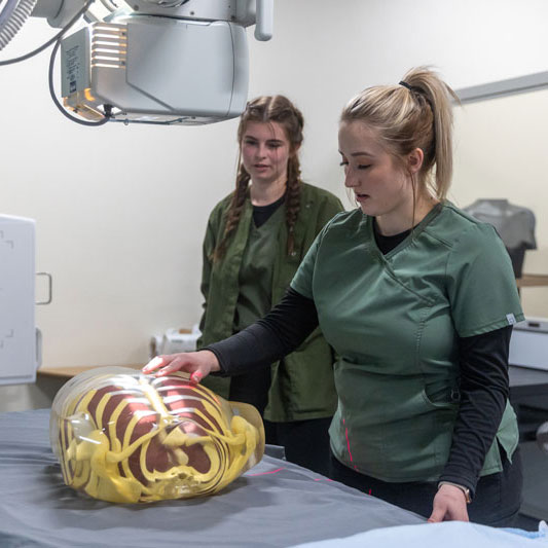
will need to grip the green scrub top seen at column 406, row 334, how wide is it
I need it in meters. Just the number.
0.42
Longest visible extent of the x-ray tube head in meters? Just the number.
0.37
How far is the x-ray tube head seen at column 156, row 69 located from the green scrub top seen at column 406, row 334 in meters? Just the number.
0.75
